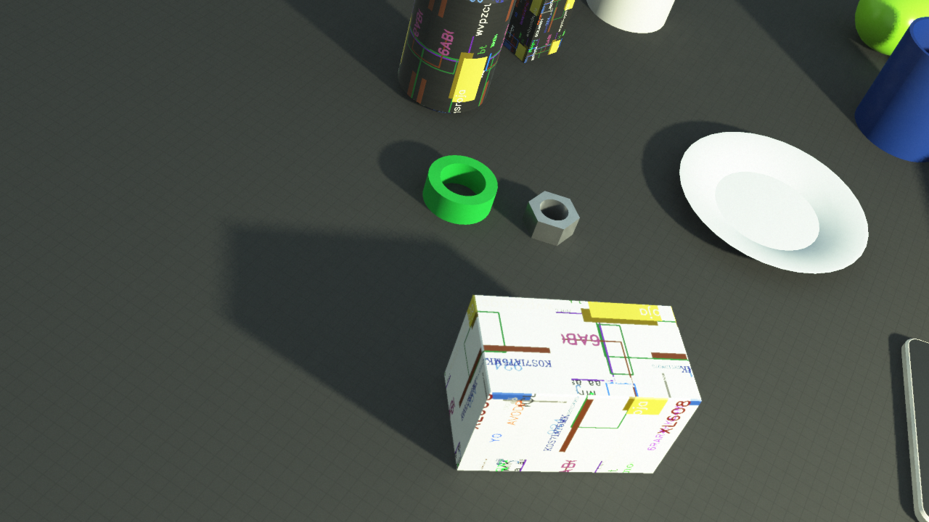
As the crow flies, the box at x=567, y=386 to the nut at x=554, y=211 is 22cm.
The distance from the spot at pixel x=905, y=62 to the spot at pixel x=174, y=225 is 59cm.
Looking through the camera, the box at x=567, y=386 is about 55cm away.
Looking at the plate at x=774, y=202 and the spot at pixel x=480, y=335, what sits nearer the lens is the spot at pixel x=480, y=335.
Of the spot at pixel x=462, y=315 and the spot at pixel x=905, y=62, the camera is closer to the spot at pixel x=462, y=315.
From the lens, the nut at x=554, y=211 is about 74cm away.
